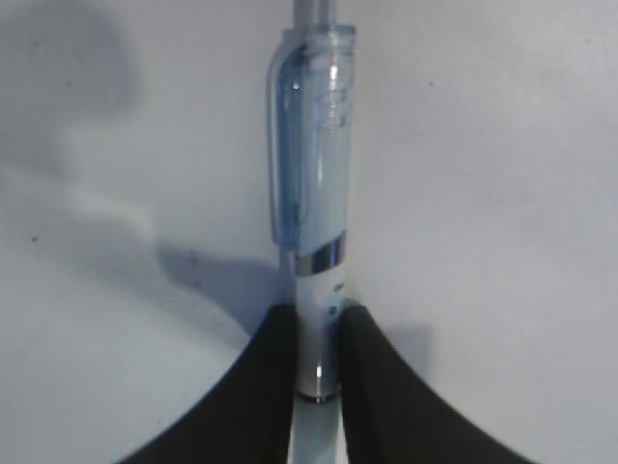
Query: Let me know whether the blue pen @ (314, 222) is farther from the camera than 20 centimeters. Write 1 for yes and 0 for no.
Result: 0
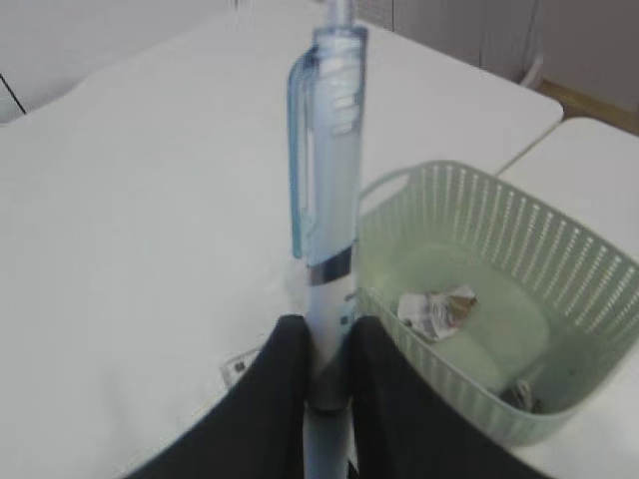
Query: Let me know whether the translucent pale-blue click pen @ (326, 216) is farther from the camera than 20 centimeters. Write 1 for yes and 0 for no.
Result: 0
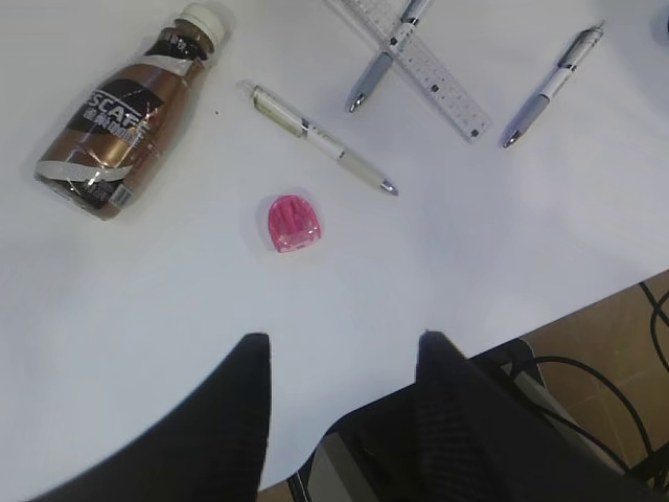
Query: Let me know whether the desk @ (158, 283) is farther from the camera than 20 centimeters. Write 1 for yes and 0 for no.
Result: 1
